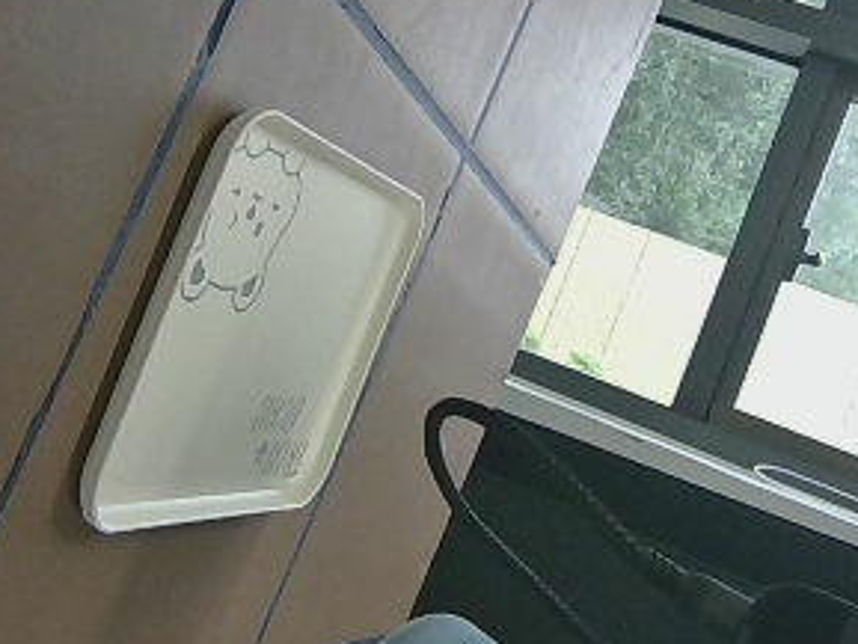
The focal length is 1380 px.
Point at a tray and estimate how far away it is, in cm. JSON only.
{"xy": [292, 250], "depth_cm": 78.3}
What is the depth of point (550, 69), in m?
1.148
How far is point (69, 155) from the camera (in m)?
0.552
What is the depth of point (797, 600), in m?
0.390
